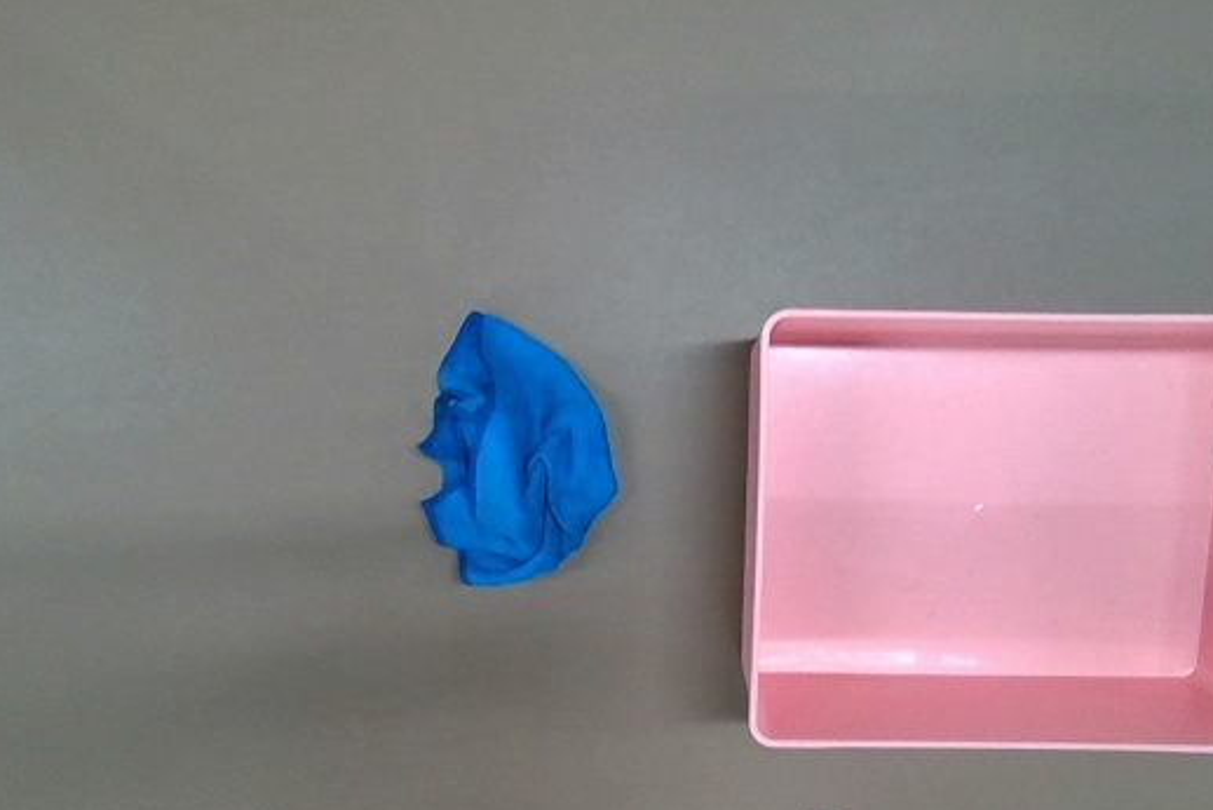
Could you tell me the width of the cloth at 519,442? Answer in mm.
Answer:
120 mm
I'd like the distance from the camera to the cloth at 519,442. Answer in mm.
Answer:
569 mm
